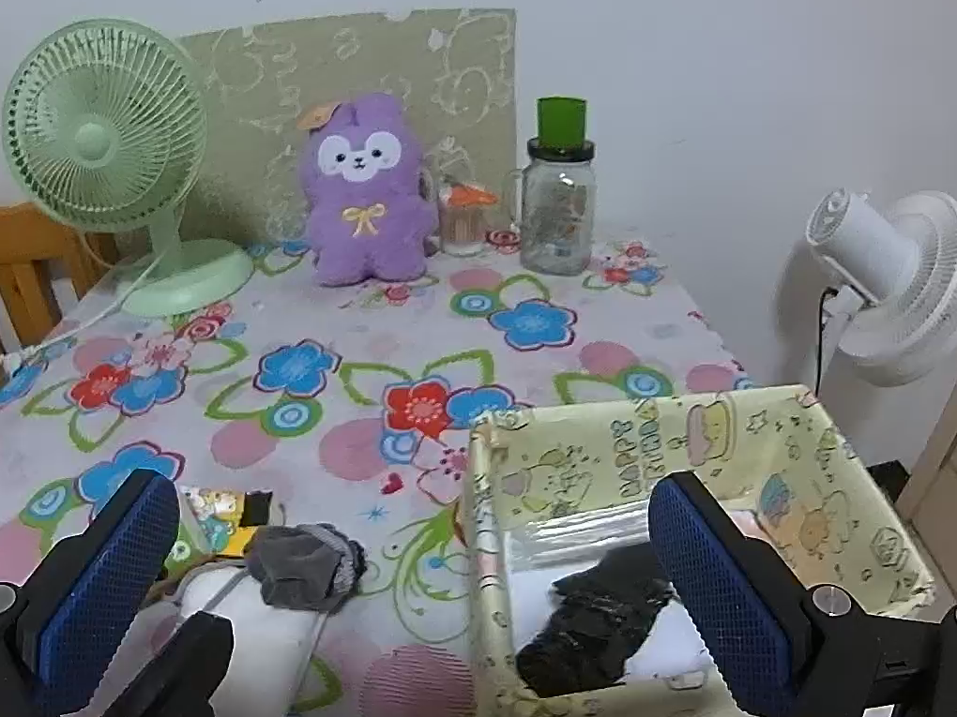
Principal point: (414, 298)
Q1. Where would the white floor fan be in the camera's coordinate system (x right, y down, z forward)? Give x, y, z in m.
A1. (0.618, 0.025, 0.531)

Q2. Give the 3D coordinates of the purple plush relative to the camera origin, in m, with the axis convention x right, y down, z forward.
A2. (-0.042, -0.099, 0.600)

